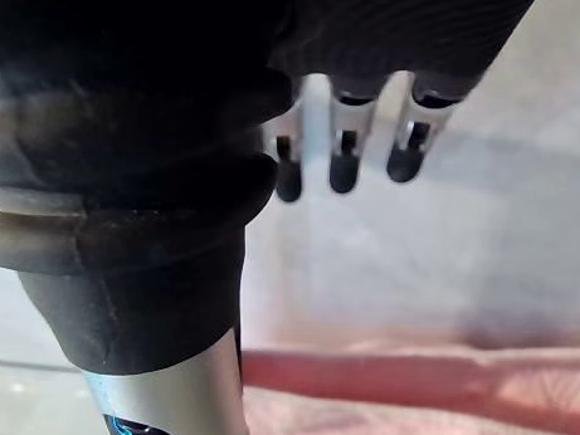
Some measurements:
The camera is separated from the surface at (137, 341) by 6.3 centimetres.
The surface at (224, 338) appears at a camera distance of 7.3 centimetres.
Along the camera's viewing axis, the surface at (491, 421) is 25.0 centimetres out.
